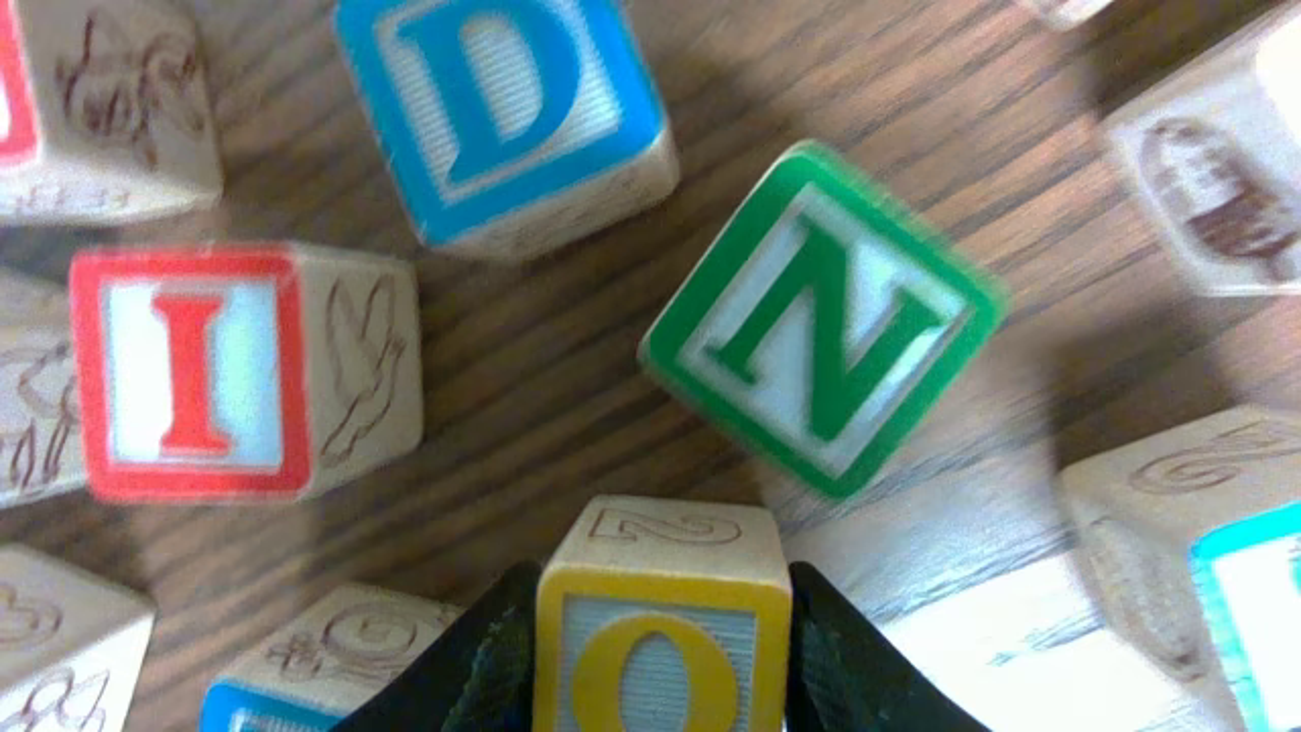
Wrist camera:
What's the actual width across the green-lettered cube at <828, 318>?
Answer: 2.9 cm
